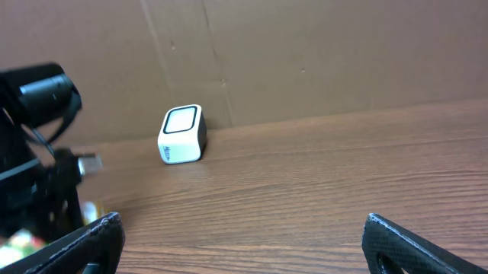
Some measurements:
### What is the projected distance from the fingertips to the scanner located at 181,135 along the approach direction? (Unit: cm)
around 40.1 cm

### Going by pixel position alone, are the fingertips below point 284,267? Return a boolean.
false

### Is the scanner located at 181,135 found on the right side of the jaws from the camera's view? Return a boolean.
false

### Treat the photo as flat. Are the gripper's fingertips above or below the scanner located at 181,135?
below

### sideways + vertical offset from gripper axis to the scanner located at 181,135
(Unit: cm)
12.9 cm left and 14.3 cm down

